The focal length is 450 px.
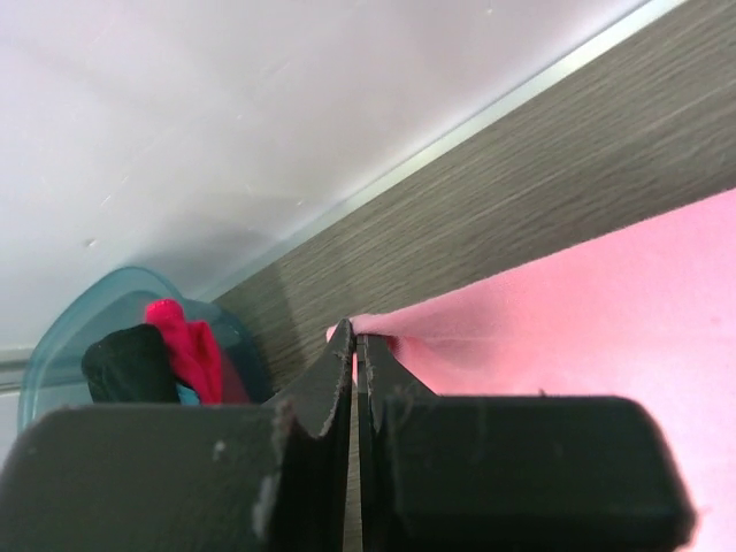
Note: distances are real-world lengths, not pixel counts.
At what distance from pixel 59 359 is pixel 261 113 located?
31.7 cm

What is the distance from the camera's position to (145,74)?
16.4cm

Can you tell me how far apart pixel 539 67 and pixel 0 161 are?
24.7 centimetres

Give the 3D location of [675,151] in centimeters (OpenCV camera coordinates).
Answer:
(13.1, -5.4, 19.1)

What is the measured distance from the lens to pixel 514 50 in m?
0.21

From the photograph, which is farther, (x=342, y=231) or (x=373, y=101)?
(x=342, y=231)

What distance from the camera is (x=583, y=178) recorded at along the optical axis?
211 mm

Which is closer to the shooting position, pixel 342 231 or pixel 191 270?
pixel 342 231

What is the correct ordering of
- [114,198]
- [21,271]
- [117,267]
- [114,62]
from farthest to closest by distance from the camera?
[117,267] > [21,271] > [114,198] > [114,62]

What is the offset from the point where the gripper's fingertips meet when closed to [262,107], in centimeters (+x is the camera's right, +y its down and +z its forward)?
(-4.4, -9.4, 5.0)

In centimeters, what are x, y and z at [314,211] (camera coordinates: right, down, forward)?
(-3.7, -4.6, 30.5)

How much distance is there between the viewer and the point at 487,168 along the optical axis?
23.8 centimetres

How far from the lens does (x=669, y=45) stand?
19.4 cm

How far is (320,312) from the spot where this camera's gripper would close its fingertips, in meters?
0.15

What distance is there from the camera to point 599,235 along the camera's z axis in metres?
0.21

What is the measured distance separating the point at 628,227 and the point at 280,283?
0.711ft

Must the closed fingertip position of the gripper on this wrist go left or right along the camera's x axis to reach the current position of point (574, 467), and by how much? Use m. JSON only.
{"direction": "right", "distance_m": 0.018}

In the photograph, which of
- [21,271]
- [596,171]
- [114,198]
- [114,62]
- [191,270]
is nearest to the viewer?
[114,62]

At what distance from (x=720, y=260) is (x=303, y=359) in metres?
0.23

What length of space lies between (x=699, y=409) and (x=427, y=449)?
0.747 feet

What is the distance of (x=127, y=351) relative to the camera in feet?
0.67

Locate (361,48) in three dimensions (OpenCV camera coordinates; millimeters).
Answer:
(-3, -94, 184)

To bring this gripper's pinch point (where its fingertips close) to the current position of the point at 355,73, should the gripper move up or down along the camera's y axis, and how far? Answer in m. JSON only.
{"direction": "up", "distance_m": 0.108}

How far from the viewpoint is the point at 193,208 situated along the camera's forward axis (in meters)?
0.26

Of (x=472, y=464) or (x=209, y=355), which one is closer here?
(x=472, y=464)

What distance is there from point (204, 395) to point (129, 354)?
4.0 cm

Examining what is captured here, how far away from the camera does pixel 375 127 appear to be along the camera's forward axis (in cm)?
23.9
